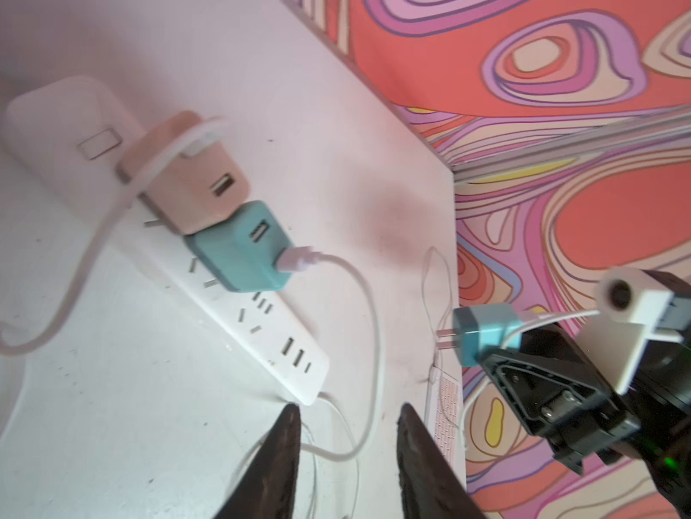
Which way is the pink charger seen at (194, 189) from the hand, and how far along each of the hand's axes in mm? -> Left by 65 mm / up by 55 mm / forward by 61 mm.
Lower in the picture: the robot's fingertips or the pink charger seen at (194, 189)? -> The robot's fingertips.
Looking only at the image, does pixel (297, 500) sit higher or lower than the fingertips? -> Lower.
